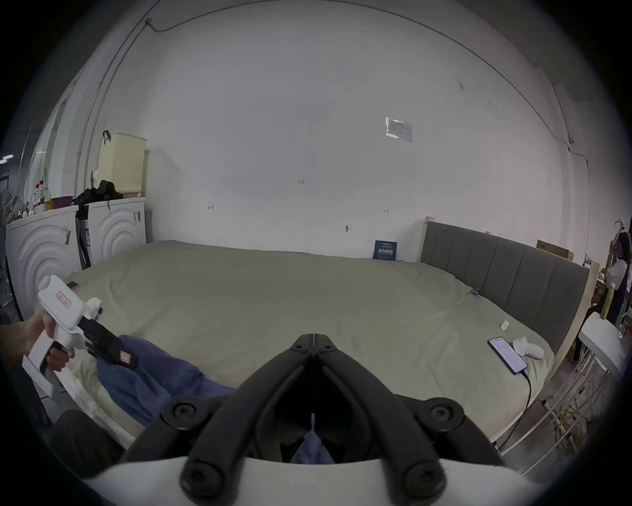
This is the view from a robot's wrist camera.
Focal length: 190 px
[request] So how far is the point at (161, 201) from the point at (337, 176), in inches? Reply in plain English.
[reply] Measured in 3D, the distance from the point at (161, 201) to the point at (337, 176) is 55.1in.
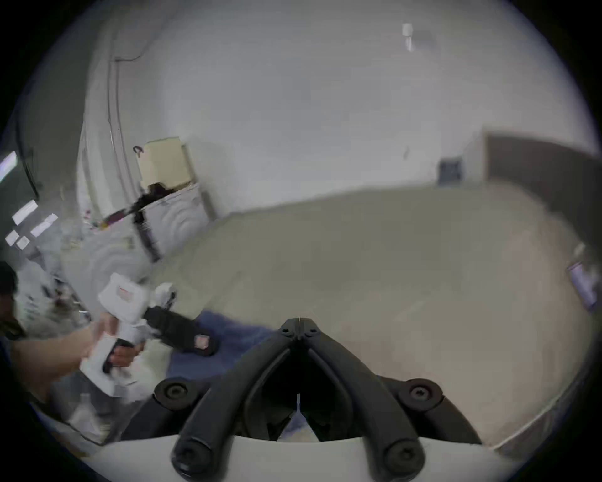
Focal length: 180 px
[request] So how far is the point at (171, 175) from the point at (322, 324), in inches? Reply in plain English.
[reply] Measured in 3D, the distance from the point at (171, 175) to the point at (322, 324) is 60.9in.
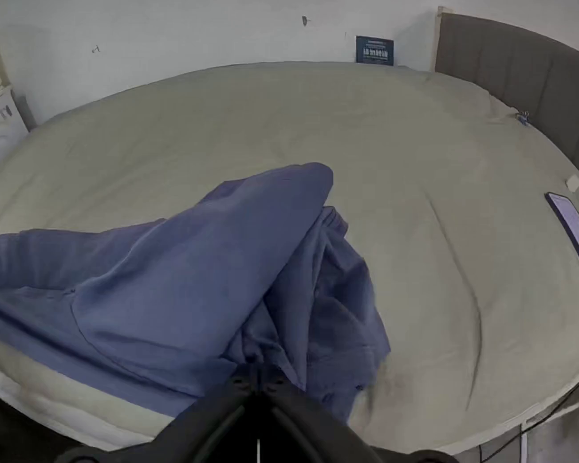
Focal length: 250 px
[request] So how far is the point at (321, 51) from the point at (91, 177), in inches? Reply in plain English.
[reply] Measured in 3D, the distance from the point at (321, 51) to the point at (91, 177) is 41.3in.
